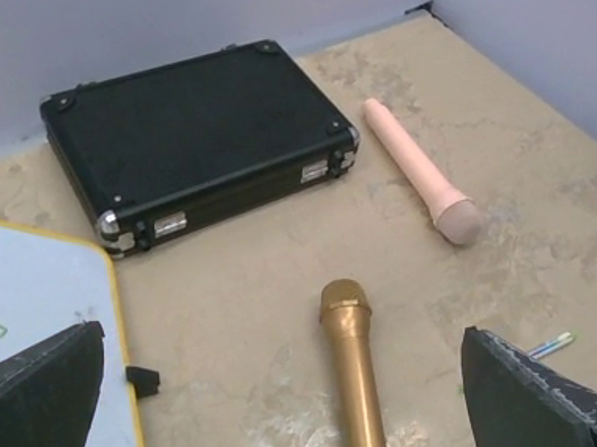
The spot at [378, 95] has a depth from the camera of 33 in.
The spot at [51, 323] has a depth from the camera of 20 in.
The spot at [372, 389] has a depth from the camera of 20 in.
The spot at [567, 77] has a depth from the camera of 34 in.
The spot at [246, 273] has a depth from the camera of 24 in.
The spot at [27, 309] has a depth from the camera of 19 in.
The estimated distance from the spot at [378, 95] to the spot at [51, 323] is 20 in.
